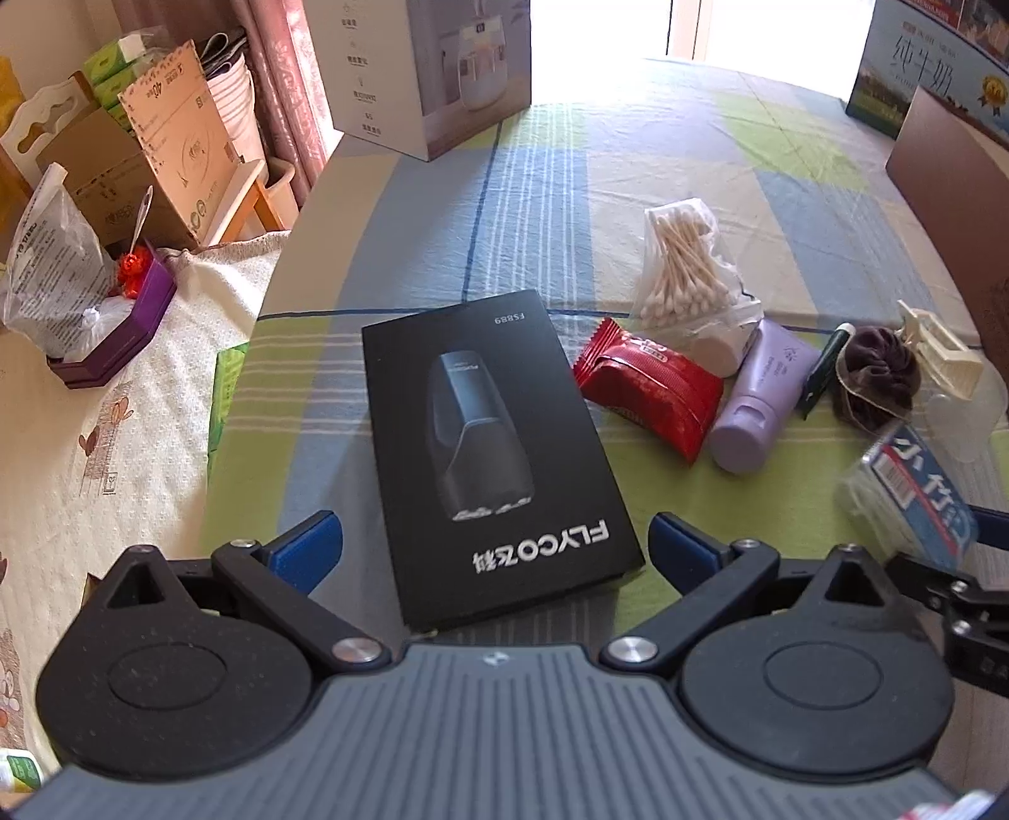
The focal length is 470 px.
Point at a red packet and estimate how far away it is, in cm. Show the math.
Location: (629, 374)
Endpoints: (629, 420), (672, 350)
Size in pixels = √((672 − 629)² + (420 − 350)²) = 82 px
Real size ≈ 3.7 cm
Depth = focal length × real size / size in pixels = 470 × 3.7 / 82 = 21.2 cm
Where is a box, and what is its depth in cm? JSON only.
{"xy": [471, 542], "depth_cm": 14.6}
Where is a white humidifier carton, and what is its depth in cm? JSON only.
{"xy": [481, 38], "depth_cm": 27.4}
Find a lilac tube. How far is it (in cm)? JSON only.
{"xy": [779, 363], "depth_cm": 20.7}
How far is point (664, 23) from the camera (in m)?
1.104
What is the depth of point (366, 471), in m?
0.207
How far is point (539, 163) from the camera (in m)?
0.320
